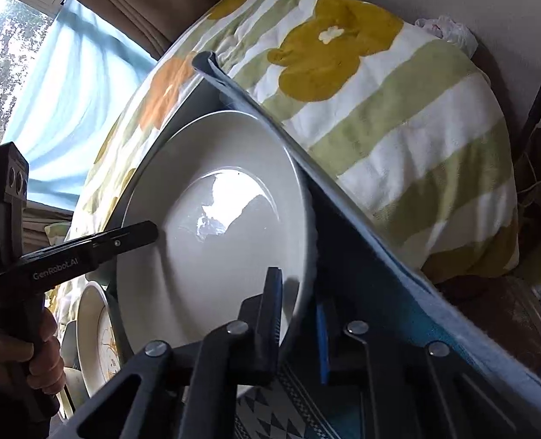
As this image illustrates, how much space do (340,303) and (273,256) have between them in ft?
0.169

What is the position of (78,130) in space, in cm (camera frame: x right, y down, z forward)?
(-100.5, -44.3, 104.8)

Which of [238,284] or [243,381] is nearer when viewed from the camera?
[243,381]

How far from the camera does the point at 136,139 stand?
0.734 metres

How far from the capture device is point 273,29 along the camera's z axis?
48.9cm

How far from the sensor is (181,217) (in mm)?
197

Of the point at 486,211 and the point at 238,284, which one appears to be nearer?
the point at 238,284

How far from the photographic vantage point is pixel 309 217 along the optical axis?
103 millimetres

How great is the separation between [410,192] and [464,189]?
0.076 metres

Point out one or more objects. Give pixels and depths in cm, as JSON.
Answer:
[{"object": "plate", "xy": [225, 214], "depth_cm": 16.7}]

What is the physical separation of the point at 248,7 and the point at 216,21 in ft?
0.396

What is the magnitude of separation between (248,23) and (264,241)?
0.663 m

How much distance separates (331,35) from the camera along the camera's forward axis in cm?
37.5

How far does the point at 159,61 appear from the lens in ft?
2.572

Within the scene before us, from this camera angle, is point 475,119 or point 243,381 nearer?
point 243,381

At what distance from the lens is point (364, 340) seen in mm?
68

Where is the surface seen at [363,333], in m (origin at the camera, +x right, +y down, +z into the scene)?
(0.027, 0.035, 0.071)

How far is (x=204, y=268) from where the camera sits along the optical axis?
172 mm
